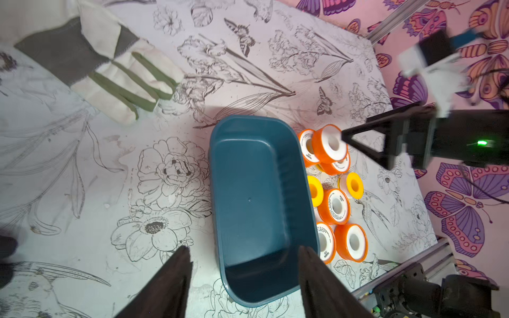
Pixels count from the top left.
forward gap from the jaw tips along the tool axis to the labelled spool at (305,136) ... 0.272 meters
left or right from the gripper to the orange sealing tape spool at (350,236) ... right
the orange white-faced spool at (329,147) separation from fingertips ... 0.298 meters
the labelled spool at (305,136) left or right of hand ... right
distance from camera to the orange sealing tape spool at (350,236) ... 0.391 meters
